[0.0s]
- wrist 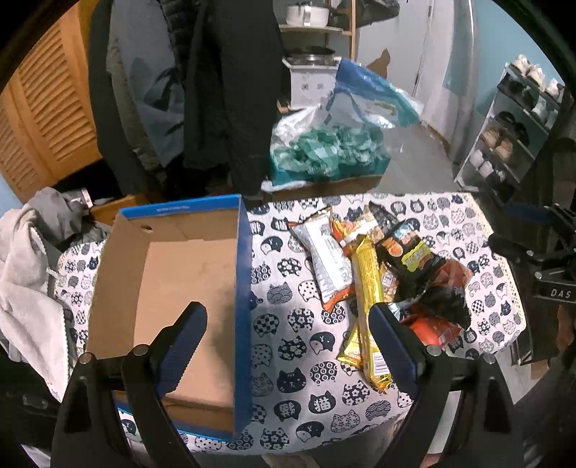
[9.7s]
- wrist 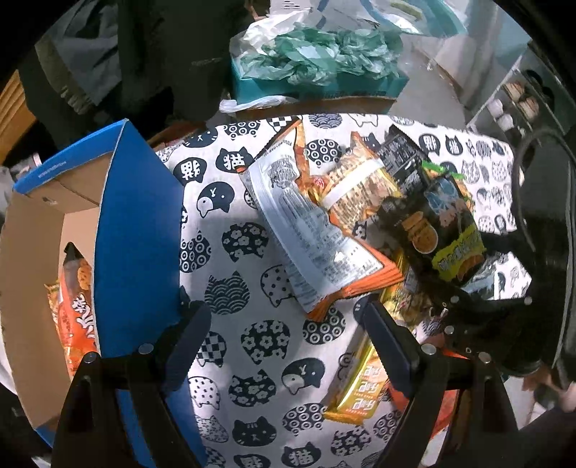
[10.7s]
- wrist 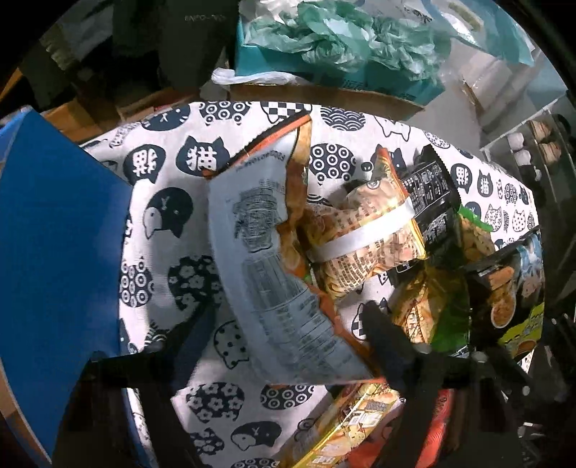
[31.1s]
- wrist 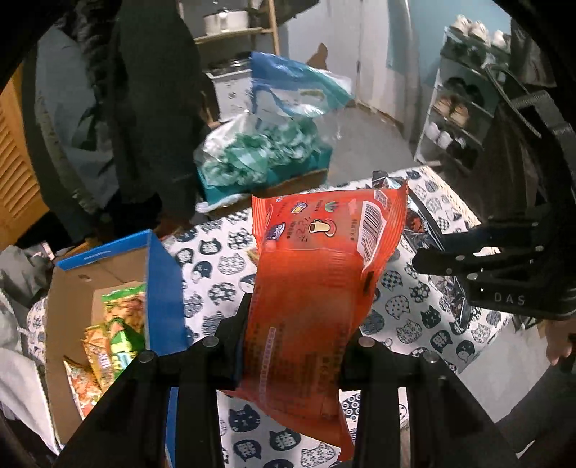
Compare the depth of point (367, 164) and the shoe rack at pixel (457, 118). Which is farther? point (367, 164)
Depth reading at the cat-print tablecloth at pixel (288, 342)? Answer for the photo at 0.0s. ~29.6 cm
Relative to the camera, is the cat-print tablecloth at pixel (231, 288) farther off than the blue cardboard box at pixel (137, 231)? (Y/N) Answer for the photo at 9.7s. Y
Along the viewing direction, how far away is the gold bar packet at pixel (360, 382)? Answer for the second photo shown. ~14.8 cm
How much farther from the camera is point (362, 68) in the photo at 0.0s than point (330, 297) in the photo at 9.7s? 17.5 cm
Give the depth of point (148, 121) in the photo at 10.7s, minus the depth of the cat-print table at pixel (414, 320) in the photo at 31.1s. -15.3 cm
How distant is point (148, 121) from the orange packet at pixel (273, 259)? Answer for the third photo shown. ~15.4 cm
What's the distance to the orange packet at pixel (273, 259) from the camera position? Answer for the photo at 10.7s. ~8.6 cm
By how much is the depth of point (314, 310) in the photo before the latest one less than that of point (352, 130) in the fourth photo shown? 125.7 cm
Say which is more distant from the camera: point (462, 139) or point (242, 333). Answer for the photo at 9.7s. point (462, 139)
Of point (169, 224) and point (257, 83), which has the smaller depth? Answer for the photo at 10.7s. point (169, 224)
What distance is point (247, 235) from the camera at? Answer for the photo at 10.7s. ~8.6 cm
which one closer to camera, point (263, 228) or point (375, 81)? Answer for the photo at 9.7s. point (263, 228)
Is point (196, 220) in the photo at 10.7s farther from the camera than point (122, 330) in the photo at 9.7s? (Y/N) Y
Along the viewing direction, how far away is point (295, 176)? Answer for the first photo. ~52.0 cm
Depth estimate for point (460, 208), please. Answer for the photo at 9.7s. ~14.7 cm
